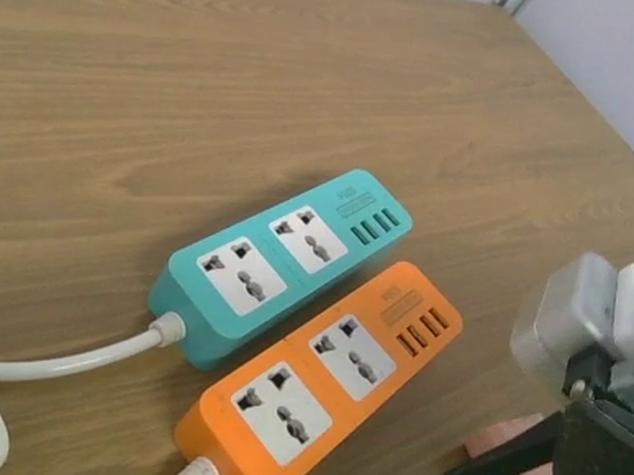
**I'd like to know which is nearer the camera: the teal power strip at (289, 256) or the spot at (199, 126).**
teal power strip at (289, 256)

**distance from camera to the spot at (274, 235) in centimetres? Round it.**
32

**In terms of distance to the camera, which is greater: the spot at (271, 63) or the orange power strip at (321, 390)?**
spot at (271, 63)

**Is the spot at (375, 64) or the spot at (197, 51) the nearer one?**
spot at (197, 51)

**How far away from the viewer does the spot at (466, 426) sit in centimetres? Round it.**
35

**From this vantage point, how far off is the spot at (469, 54) in centimetres? Round it.**
64

